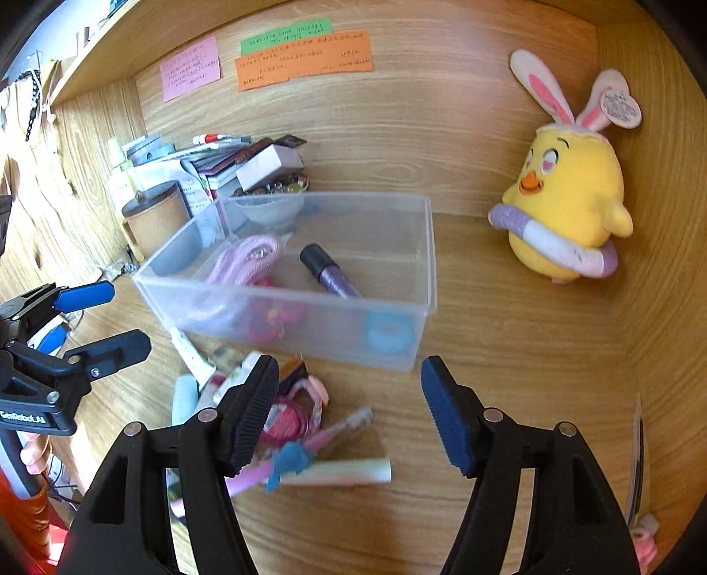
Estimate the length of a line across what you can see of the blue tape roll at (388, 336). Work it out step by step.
True size ≈ 3.3 cm
Edge pixels: (365, 330), (416, 334)
Size in pixels = √((416 - 365)² + (334 - 330)²) = 51 px
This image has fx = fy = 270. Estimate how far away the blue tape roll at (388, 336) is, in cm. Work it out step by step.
Depth = focal length · true size / size in pixels = 270 · 3.3 / 51 = 17.5 cm
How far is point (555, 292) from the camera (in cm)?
24.1
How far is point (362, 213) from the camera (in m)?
0.285
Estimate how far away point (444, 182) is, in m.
0.348
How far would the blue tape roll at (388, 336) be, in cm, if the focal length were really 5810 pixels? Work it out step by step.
Depth = focal length · true size / size in pixels = 5810 · 3.3 / 51 = 375.9 cm
